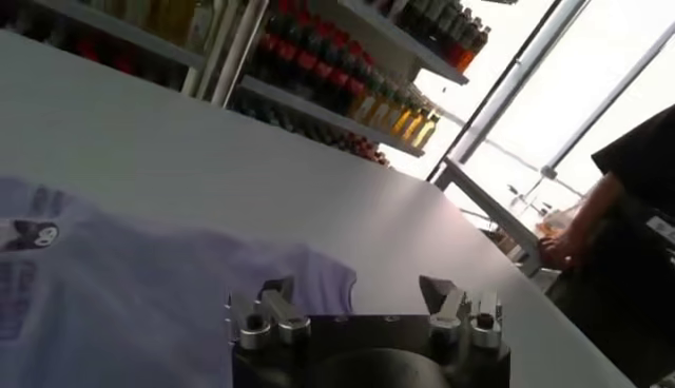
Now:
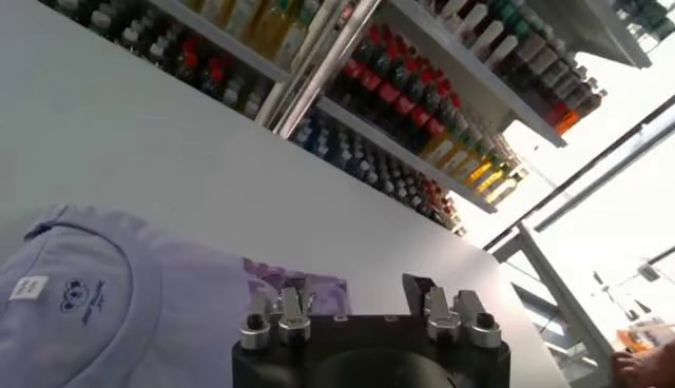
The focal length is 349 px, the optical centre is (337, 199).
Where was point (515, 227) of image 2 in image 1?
[442, 162]
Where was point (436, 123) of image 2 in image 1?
[355, 82]
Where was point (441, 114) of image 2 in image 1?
[358, 73]
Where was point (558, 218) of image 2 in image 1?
[476, 148]
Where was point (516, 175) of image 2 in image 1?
[433, 117]
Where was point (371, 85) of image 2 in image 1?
[288, 56]
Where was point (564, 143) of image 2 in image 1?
[466, 80]
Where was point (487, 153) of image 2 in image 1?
[405, 101]
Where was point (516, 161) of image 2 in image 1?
[431, 104]
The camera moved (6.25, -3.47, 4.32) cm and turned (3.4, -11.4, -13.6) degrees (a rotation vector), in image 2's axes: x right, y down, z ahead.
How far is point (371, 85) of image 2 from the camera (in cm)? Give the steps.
In image 1: (288, 56)
Lens distortion: small
Corrected for the turn = (288, 56) rotated by (-3.4, 11.4, 13.6) degrees = (389, 80)
Shift in x = 389 - 371 = 18 px
Pixels from centre = 389 - 337 = 52 px
Depth = (focal length * move right - pixels from centre * move ahead) / shift = (349 * 6.25 - 52 * 4.32) / 18 = (2181.25 - 224.64) / 18 = 1956.61 / 18 = 108.7 cm
